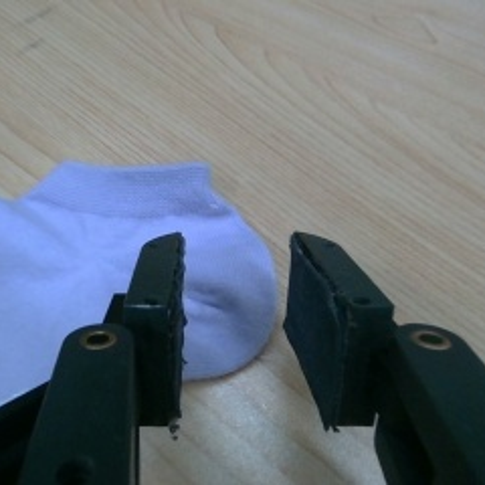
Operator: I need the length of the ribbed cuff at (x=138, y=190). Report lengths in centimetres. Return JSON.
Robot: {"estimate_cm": 6.6}
